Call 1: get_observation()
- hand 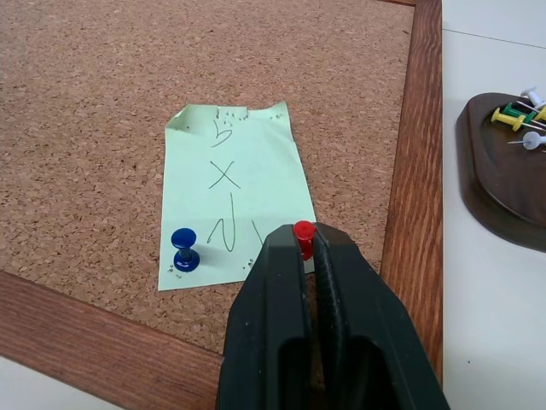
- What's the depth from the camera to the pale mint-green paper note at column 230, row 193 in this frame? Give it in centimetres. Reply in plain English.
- The pale mint-green paper note at column 230, row 193 lies at roughly 11.9 cm from the camera.
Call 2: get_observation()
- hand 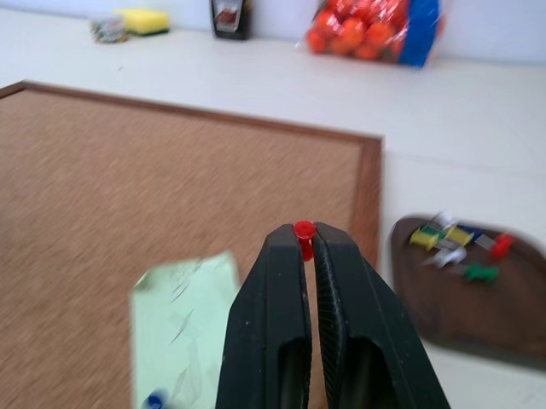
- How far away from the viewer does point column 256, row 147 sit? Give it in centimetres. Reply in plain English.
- Seen from the camera, point column 256, row 147 lies at a depth of 28.7 cm.
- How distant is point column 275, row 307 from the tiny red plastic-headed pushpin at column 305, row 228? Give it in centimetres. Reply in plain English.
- Point column 275, row 307 lies at a distance from the tiny red plastic-headed pushpin at column 305, row 228 of about 3.6 cm.
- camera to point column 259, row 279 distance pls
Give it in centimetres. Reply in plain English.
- In camera coordinates, point column 259, row 279 has a depth of 7.5 cm.
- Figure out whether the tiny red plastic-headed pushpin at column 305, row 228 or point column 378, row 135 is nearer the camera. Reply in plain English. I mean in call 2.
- Depth-wise, of point column 378, row 135 and the tiny red plastic-headed pushpin at column 305, row 228, the nearer is the tiny red plastic-headed pushpin at column 305, row 228.
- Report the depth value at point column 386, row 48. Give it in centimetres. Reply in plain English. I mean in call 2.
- The depth of point column 386, row 48 is 54.2 cm.
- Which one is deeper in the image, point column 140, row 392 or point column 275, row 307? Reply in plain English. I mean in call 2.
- Measured from the camera, the farther of point column 275, row 307 and point column 140, row 392 is point column 140, row 392.
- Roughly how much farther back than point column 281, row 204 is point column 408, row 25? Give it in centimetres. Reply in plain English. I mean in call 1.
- The distance from the camera to point column 408, row 25 exceeds that to point column 281, row 204 by 10.4 cm.
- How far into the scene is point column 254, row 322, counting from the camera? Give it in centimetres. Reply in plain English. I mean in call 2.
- The distance between the camera and point column 254, row 322 comes out to 6.4 cm.
